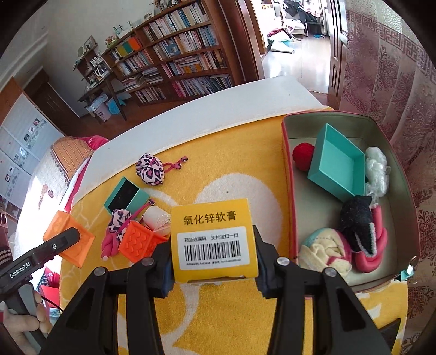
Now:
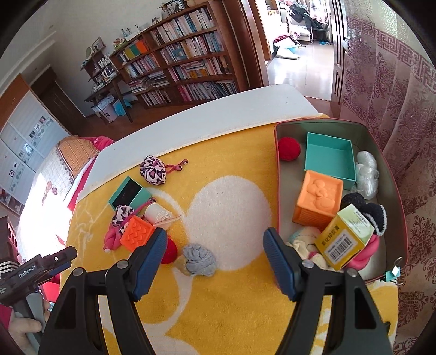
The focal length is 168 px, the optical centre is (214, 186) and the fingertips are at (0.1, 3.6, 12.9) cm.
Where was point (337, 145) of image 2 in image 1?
[346, 140]
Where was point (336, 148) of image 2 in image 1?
[345, 144]
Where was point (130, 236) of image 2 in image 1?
[129, 243]
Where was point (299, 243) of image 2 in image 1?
[318, 247]
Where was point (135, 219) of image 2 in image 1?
[133, 225]
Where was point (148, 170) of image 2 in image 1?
[145, 170]
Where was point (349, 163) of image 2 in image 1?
[359, 159]
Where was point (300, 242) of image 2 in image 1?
[319, 246]
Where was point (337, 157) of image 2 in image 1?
[346, 153]
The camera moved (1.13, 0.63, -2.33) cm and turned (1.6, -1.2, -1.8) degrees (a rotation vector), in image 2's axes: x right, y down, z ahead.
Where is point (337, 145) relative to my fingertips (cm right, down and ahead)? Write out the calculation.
In image 1: (346, 140)
Lens distortion: too large to triangulate
Depth ≈ 23.1 cm
Right of the camera ≈ 21.7 cm
Down from the camera ≈ -7.2 cm
From the fingertips = (right, down, depth) − fingertips = (21.7, -7.2, 23.1) − (0.1, 3.6, 12.9) = (21.6, -10.8, 10.2) cm
Between the fingers? no
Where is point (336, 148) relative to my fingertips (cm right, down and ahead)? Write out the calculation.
In image 1: (345, 144)
Lens distortion: too large to triangulate
Depth ≈ 23.7 cm
Right of the camera ≈ 22.0 cm
Down from the camera ≈ -6.7 cm
From the fingertips = (right, down, depth) − fingertips = (22.0, -6.7, 23.7) − (0.1, 3.6, 12.9) = (21.9, -10.3, 10.8) cm
Between the fingers? no
